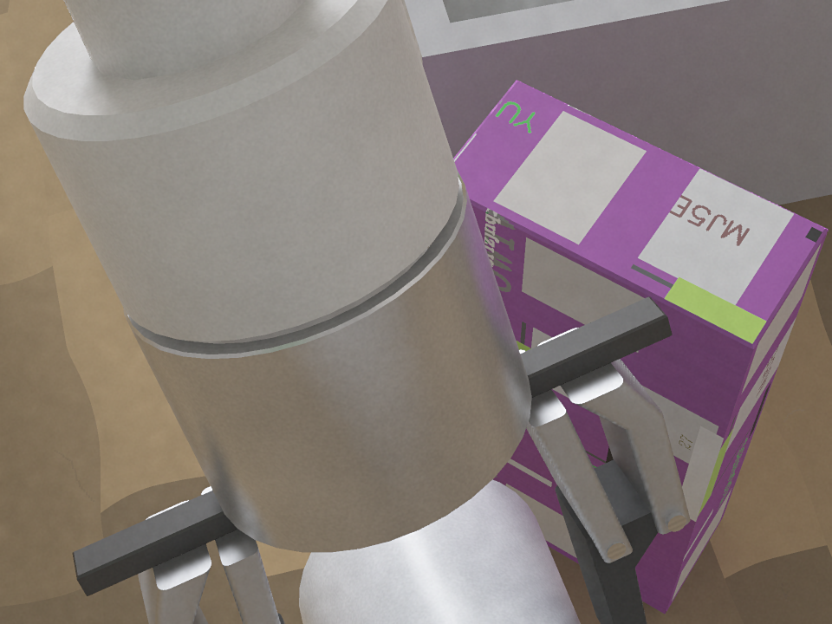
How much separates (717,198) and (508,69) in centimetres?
12.2

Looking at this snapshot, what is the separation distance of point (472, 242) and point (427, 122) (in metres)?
0.027

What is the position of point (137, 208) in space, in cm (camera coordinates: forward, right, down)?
(25.5, -4.6, -1.7)

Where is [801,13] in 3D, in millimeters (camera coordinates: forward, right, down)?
(492, 123, -95)

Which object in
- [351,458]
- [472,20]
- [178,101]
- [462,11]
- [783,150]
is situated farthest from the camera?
[462,11]

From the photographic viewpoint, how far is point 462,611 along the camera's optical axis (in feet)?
1.199

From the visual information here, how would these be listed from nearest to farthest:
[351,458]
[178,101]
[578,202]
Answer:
[178,101] < [351,458] < [578,202]

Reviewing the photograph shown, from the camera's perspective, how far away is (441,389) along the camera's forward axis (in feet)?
0.933

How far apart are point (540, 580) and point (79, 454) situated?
0.210 meters

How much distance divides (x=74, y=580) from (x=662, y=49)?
0.845ft

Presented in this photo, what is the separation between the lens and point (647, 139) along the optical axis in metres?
0.530

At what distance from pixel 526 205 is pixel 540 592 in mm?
95

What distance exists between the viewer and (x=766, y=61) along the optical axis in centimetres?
50.9

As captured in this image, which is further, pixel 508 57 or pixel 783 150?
pixel 783 150

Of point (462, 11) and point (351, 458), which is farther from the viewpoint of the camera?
point (462, 11)

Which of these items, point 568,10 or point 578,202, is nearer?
point 578,202

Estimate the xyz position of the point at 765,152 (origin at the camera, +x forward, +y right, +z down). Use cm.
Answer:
(55.3, 12.6, -5.7)

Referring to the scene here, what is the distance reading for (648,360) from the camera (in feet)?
1.269

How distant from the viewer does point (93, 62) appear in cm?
26.8

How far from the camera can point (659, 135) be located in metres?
0.530

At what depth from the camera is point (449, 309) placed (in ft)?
0.922

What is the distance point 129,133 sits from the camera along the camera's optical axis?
0.808 feet

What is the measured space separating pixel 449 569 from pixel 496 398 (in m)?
0.092
